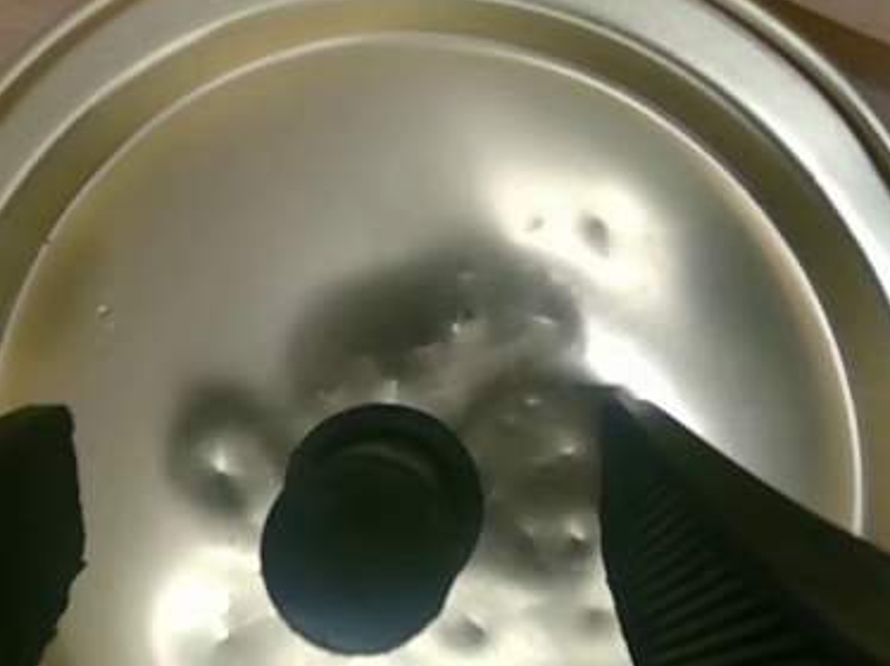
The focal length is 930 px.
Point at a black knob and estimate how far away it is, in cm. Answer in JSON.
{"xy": [367, 526], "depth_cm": 10.5}
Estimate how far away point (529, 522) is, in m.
0.13
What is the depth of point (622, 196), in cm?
13.2
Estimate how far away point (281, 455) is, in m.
0.13
